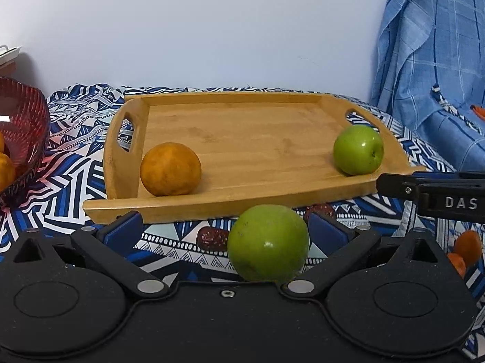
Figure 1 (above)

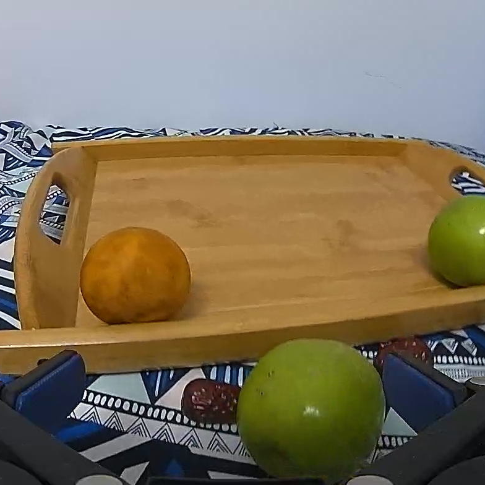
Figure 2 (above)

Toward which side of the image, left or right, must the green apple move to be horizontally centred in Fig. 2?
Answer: left
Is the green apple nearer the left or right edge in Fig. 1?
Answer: right
